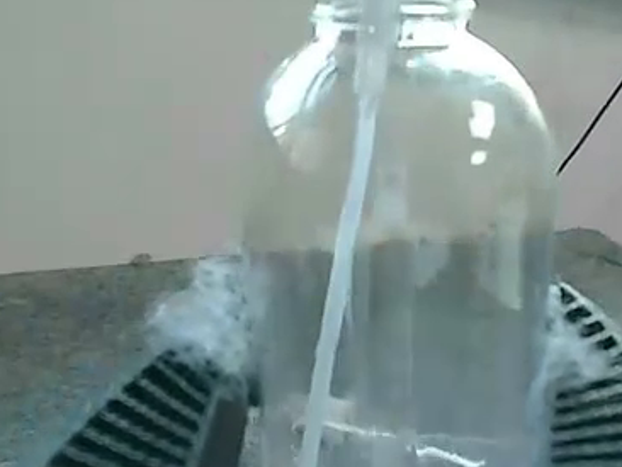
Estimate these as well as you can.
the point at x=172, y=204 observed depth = 527mm.
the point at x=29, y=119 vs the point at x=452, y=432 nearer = The point at x=452, y=432.
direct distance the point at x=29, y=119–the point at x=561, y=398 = 418mm.
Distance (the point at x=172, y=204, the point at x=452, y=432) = 431mm.
